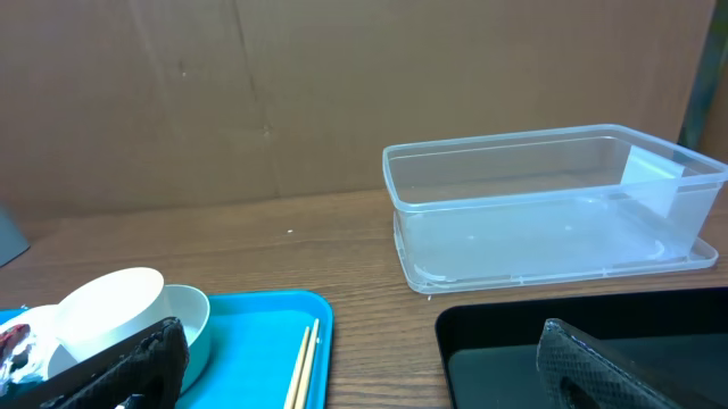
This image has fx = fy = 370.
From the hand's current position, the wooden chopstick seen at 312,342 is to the left.
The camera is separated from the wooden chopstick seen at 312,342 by 331 millimeters.
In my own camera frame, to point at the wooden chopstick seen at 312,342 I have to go down.
